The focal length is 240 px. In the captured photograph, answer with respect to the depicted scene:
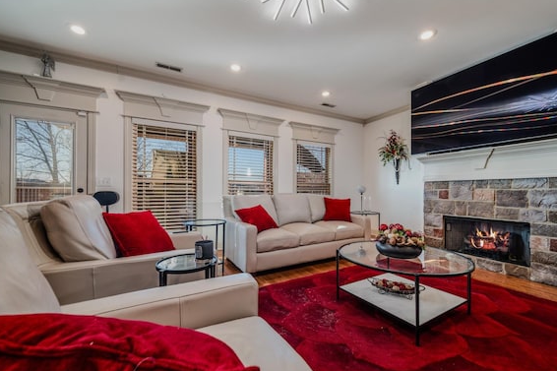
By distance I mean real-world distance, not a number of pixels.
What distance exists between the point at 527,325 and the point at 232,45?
149 inches

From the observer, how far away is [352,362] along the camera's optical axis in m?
1.41

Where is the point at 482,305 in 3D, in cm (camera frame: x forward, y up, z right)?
(201, -104, 177)

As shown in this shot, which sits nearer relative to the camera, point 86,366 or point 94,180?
point 86,366

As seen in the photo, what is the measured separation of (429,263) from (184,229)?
10.6 ft

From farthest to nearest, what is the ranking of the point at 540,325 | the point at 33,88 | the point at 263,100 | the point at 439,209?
1. the point at 263,100
2. the point at 439,209
3. the point at 33,88
4. the point at 540,325

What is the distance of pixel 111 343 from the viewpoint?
1.13 ft

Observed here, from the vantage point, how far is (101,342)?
34 cm

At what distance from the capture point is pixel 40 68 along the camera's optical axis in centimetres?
307

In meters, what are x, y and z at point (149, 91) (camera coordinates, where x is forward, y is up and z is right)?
(3.60, 1.34, -1.83)

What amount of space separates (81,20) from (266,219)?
2.87 meters

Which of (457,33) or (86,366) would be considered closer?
(86,366)

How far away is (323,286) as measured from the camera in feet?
8.08

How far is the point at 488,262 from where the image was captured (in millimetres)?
2965

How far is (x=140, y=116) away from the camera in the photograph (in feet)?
11.6

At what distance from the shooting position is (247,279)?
3.83 feet

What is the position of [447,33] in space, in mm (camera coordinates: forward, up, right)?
(2551, 1617, 1811)

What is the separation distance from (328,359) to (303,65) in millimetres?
3255

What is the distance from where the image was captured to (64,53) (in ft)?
10.3

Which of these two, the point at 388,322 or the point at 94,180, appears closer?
the point at 388,322

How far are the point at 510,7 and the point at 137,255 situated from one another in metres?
3.76

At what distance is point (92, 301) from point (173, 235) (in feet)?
4.09

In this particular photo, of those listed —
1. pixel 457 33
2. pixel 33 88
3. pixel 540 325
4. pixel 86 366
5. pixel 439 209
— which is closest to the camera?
pixel 86 366
